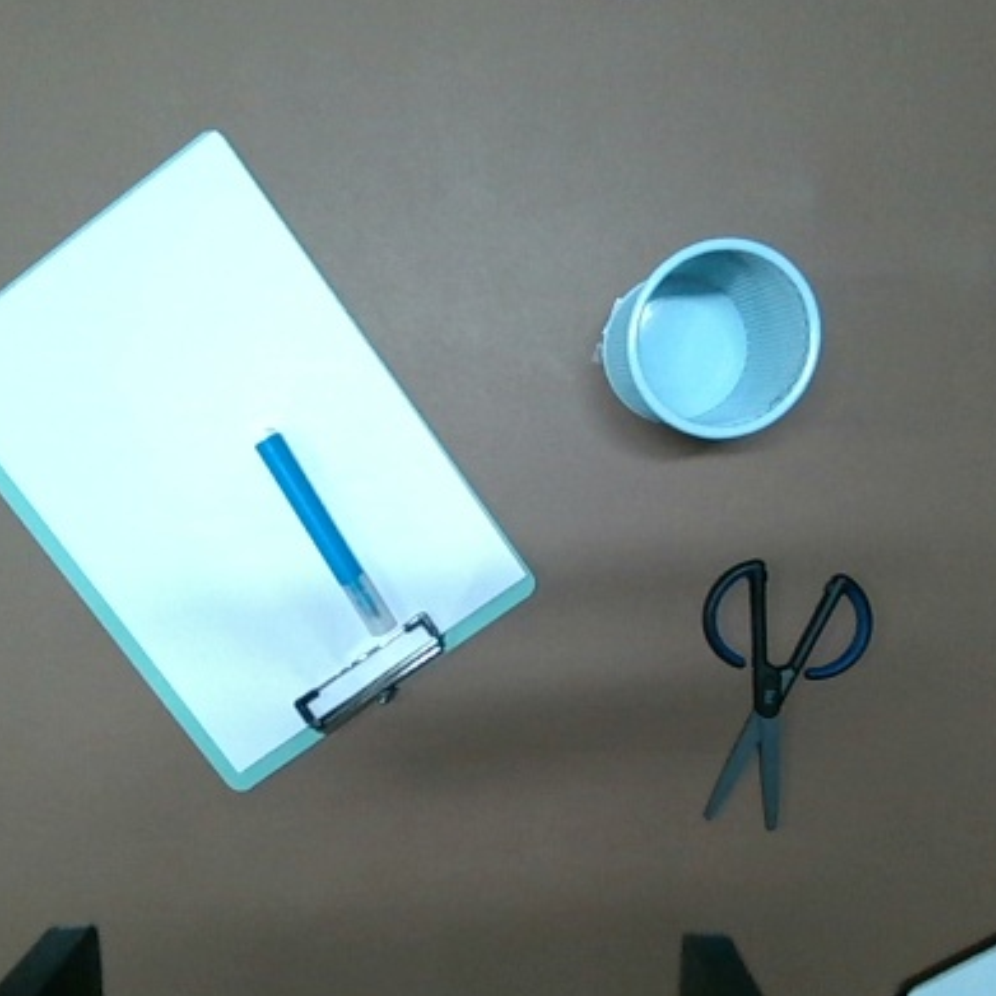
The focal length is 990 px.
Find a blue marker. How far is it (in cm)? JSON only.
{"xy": [286, 469], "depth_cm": 54.8}
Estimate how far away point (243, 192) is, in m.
0.537
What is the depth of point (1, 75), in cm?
52.9
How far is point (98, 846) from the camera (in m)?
0.604
